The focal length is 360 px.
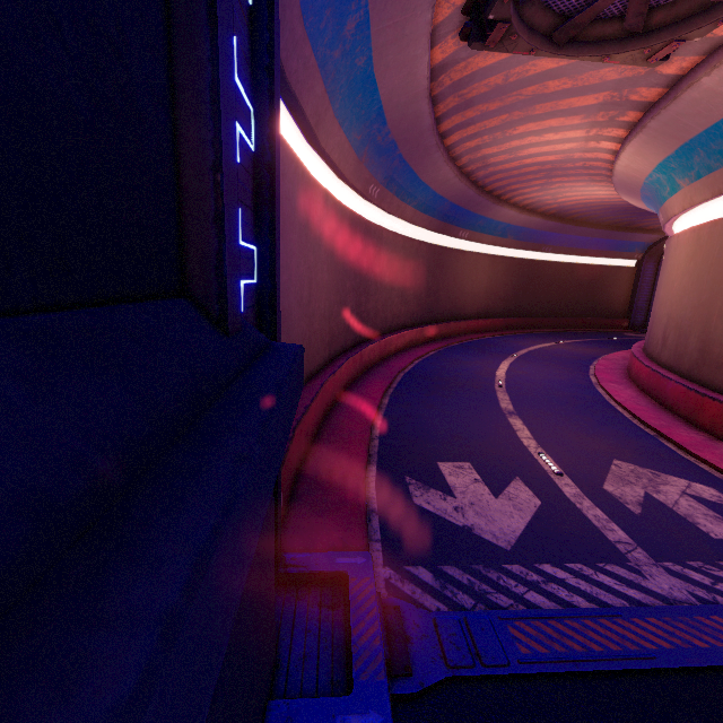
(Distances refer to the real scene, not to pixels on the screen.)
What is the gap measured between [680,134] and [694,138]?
1.49 ft

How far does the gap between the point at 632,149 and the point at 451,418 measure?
14.7 metres

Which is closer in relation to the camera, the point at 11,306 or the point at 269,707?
the point at 11,306

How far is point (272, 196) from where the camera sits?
14.1 ft

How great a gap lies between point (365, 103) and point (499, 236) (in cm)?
2737

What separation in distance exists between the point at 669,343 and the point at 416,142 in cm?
1473

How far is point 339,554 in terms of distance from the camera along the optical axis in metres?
5.89

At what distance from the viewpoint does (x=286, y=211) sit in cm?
848

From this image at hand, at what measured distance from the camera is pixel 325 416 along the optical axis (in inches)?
492

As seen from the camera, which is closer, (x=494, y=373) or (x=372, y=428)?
(x=372, y=428)

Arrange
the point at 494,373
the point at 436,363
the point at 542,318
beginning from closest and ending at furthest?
1. the point at 494,373
2. the point at 436,363
3. the point at 542,318

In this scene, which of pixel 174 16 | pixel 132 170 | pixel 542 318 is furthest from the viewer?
pixel 542 318

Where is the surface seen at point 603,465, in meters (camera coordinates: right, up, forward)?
(6.83, -2.95, 10.20)

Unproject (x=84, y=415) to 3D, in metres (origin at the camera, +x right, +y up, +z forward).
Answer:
(-0.84, -0.16, 1.10)

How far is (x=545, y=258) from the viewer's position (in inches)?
1609

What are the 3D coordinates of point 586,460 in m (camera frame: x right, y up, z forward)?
(6.54, -2.87, 10.48)

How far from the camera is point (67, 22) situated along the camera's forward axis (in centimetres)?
134

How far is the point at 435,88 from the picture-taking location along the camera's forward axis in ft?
42.8

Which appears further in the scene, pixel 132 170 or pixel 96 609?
pixel 132 170

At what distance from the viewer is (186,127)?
7.35 ft

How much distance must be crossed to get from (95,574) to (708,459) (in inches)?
582

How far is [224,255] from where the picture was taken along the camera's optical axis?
2434mm

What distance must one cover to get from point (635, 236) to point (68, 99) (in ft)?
171
